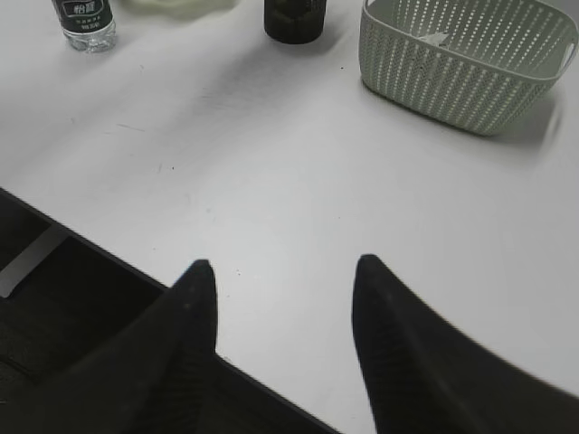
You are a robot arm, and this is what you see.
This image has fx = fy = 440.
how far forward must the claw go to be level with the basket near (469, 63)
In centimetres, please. 31.8 centimetres
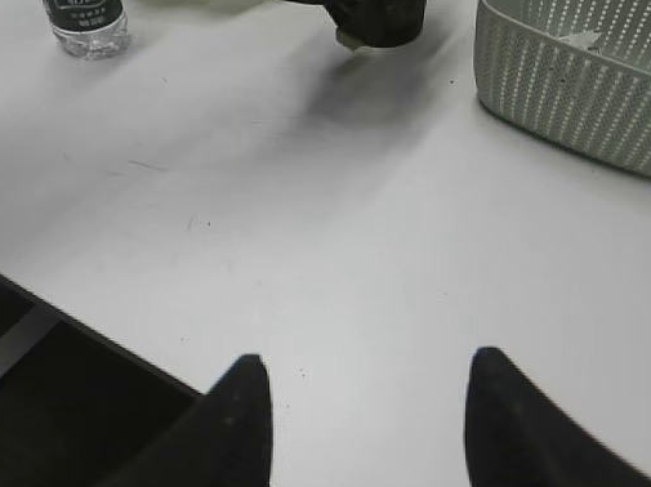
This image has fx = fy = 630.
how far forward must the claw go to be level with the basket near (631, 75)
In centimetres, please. 31.9 centimetres
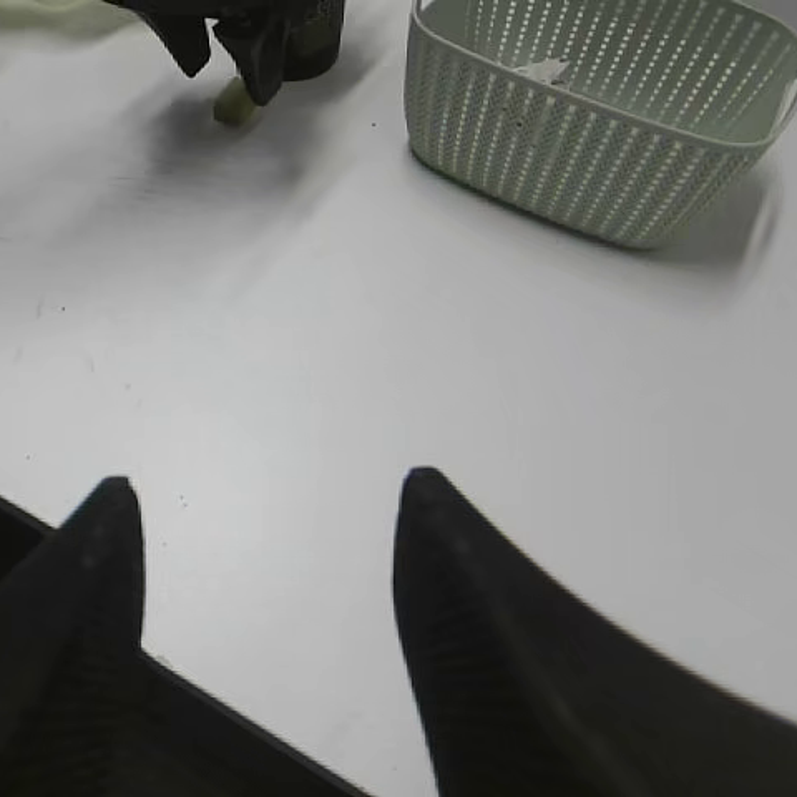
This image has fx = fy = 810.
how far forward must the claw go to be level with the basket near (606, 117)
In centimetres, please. 31.8 centimetres
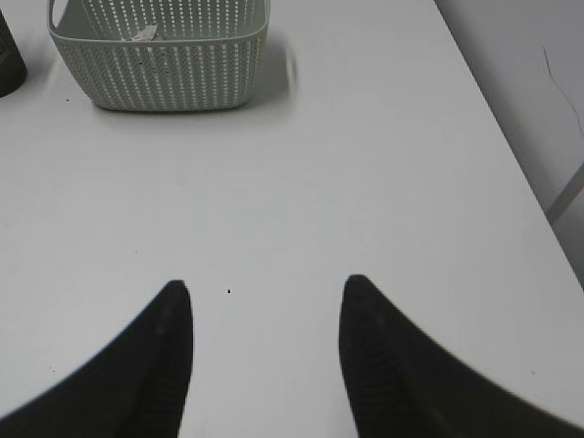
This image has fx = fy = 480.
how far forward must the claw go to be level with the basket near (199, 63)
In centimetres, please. 36.1 centimetres
